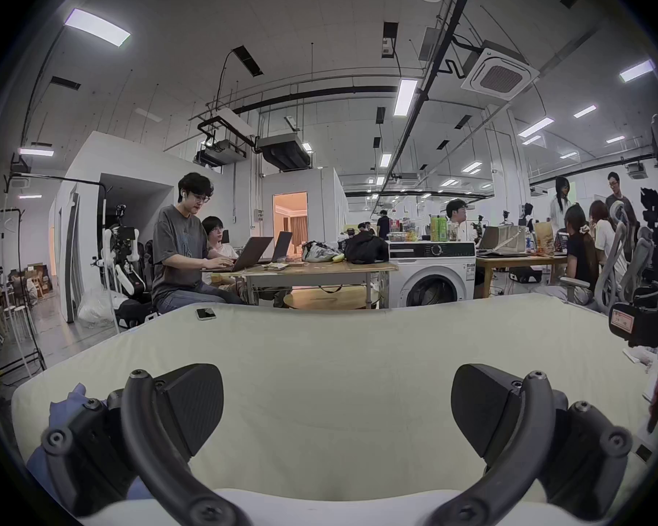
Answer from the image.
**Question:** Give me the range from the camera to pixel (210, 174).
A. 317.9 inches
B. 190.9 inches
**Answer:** B

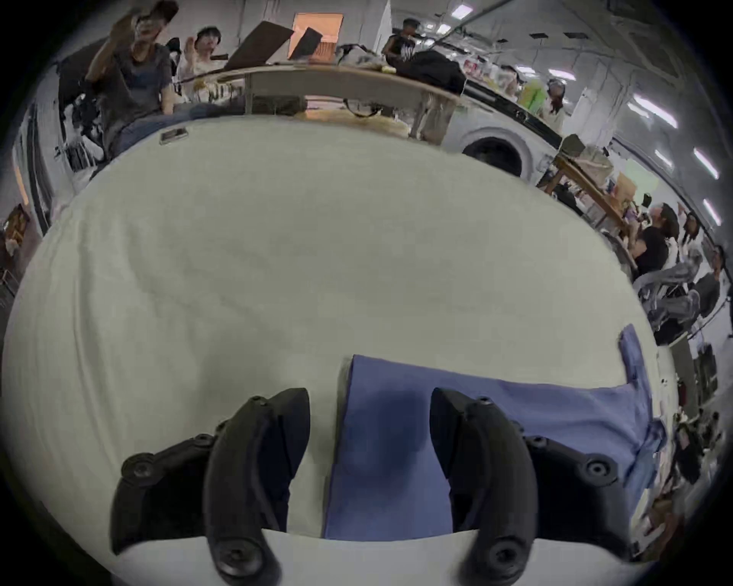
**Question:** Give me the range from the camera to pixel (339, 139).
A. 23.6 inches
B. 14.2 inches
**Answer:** B

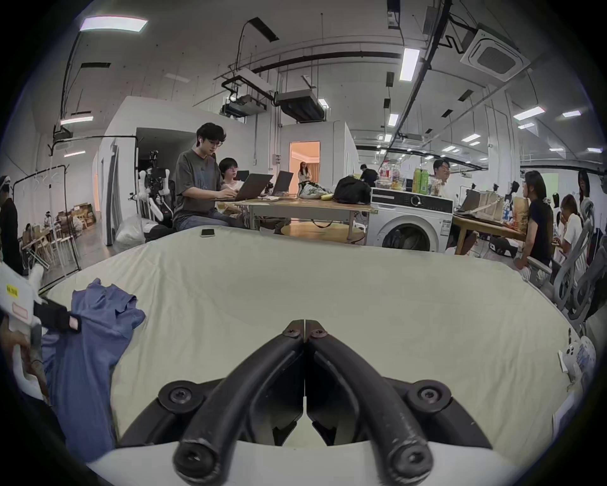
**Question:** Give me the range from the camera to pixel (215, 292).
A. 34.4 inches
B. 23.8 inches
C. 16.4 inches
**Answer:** C

